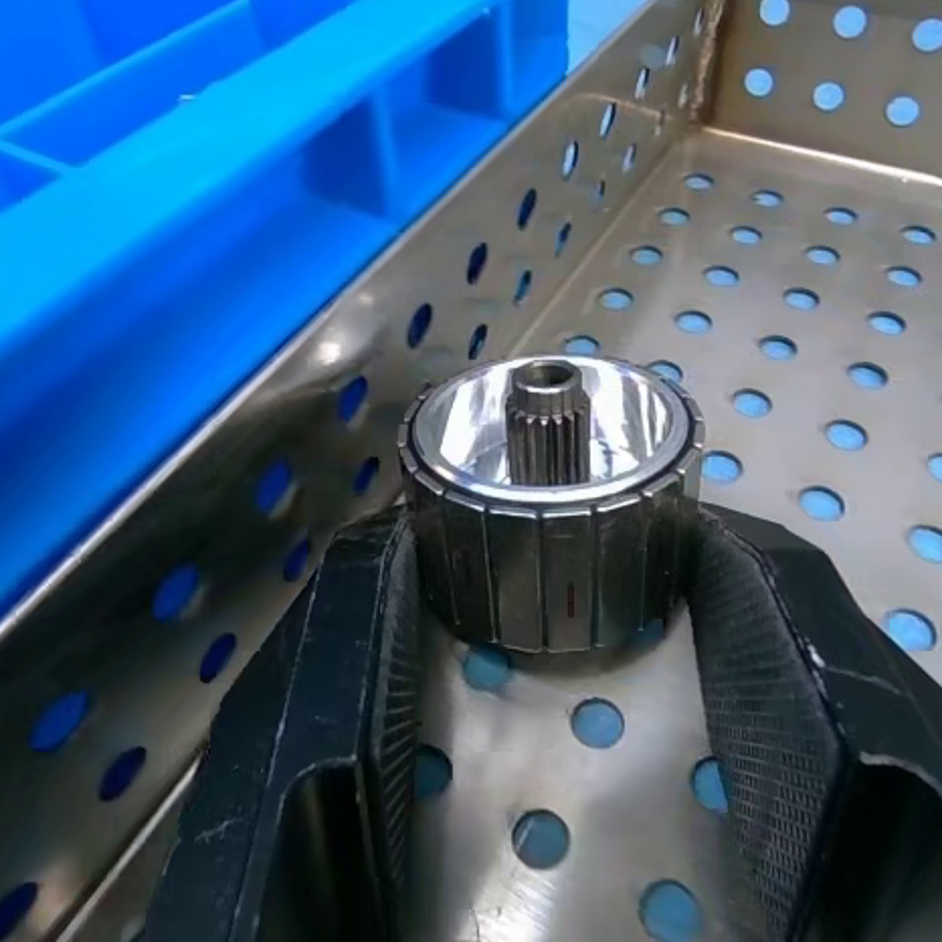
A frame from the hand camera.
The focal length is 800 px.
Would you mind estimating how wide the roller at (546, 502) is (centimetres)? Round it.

The breadth of the roller at (546, 502) is about 3 centimetres.

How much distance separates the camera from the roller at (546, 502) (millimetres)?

Measured from the camera, the roller at (546, 502) is 84 millimetres away.

